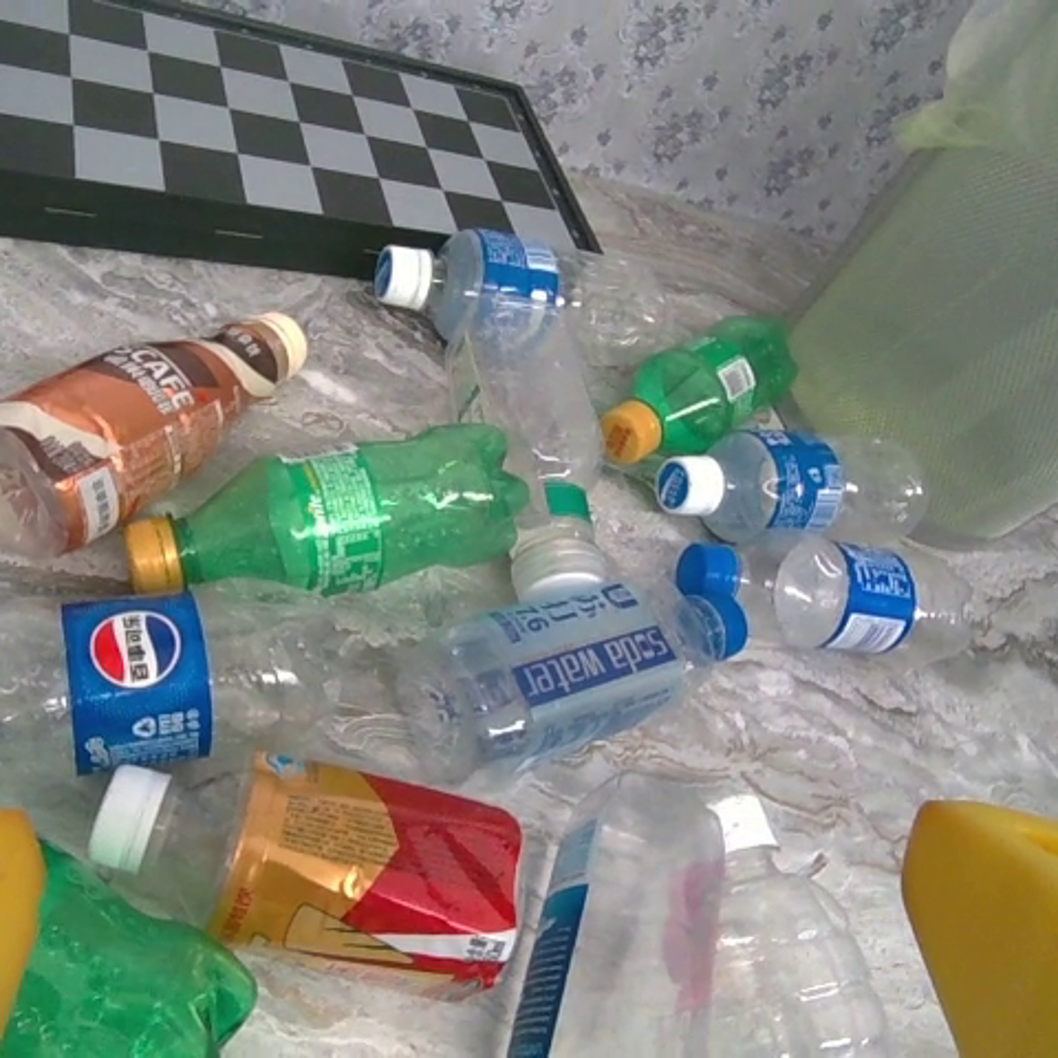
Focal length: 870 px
**Suppose the white-capped blue-labelled bottle seen at (854, 490) gets packed so it sits right over the large green bottle seen at (120, 979). In the photo, does the white-capped blue-labelled bottle seen at (854, 490) move left or right?**
left

**Pushing the white-capped blue-labelled bottle seen at (854, 490) away from the large green bottle seen at (120, 979): right or left, camera view?**
right

